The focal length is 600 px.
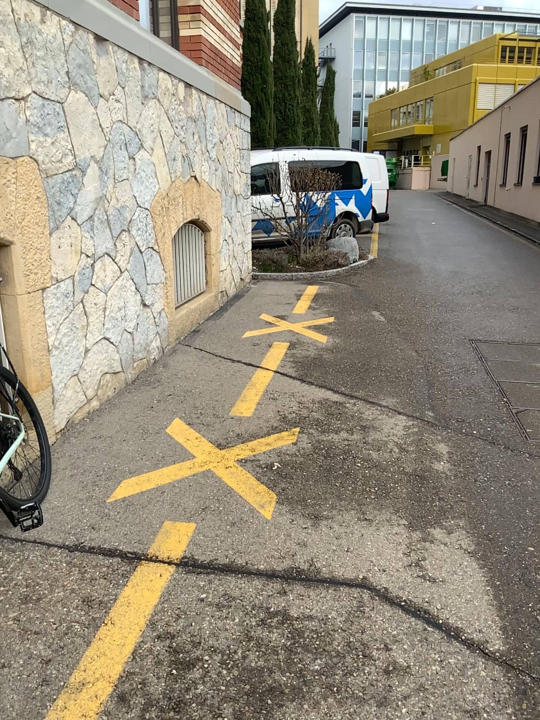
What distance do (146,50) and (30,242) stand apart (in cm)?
220

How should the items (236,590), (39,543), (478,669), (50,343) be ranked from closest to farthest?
(478,669)
(236,590)
(39,543)
(50,343)

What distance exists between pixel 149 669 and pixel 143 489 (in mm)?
1114

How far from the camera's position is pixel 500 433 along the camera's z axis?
365 centimetres

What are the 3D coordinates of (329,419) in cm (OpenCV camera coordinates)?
(38, 43, 381)

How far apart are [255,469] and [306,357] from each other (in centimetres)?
195

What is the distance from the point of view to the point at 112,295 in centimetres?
407

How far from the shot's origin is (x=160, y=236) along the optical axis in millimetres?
4879

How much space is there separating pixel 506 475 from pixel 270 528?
1.33m

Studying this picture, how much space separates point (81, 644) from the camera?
1.99 m

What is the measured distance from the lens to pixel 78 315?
3617 millimetres

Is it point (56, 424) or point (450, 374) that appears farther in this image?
point (450, 374)

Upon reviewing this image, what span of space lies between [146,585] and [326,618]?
693 millimetres

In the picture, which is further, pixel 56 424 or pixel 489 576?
pixel 56 424

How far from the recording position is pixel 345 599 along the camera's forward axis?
2.21 m

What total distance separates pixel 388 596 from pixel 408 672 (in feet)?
1.13

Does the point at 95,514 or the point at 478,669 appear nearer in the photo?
the point at 478,669

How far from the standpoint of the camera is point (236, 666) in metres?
1.91

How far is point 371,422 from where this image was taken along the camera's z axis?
3.78 m

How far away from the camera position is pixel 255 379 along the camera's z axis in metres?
4.45

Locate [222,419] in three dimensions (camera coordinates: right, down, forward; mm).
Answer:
(-296, 425, 3799)

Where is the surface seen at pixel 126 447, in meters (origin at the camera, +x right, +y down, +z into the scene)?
(-0.80, 0.54, 3.38)

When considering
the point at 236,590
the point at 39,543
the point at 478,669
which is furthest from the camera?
the point at 39,543
